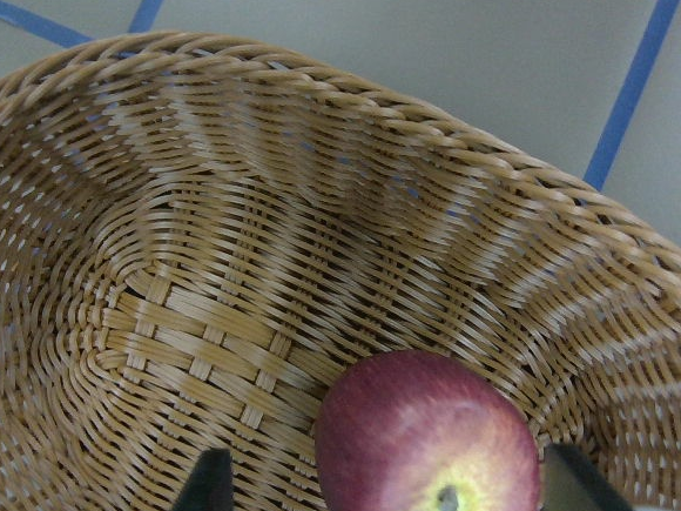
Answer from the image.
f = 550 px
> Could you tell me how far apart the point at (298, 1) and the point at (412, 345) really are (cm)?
Best guess: 18 cm.
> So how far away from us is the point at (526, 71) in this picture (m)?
About 0.26 m from the camera.
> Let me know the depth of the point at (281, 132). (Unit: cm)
Close to 22 cm.
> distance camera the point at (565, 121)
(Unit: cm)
26 cm from the camera.
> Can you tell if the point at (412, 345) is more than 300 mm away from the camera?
No
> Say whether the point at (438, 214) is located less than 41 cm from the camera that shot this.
Yes
